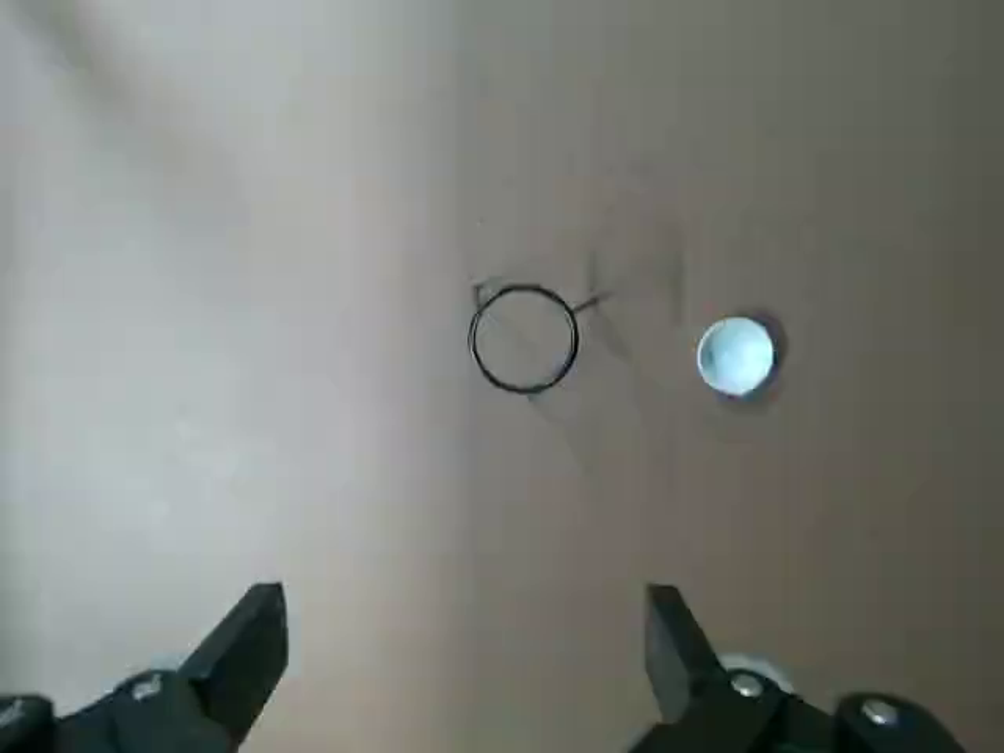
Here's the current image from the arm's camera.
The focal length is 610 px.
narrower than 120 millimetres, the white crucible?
yes
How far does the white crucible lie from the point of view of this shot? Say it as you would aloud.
five hundred fifty millimetres
